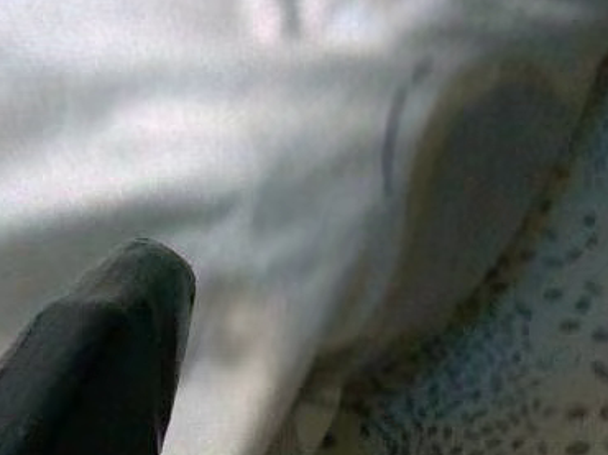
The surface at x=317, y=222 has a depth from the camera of 5 inches.
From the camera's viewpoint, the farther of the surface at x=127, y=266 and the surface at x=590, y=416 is the surface at x=590, y=416.
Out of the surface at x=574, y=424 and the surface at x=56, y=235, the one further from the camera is the surface at x=574, y=424.
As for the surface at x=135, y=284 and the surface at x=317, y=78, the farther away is the surface at x=317, y=78.
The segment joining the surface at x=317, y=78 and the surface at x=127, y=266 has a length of 3 inches.
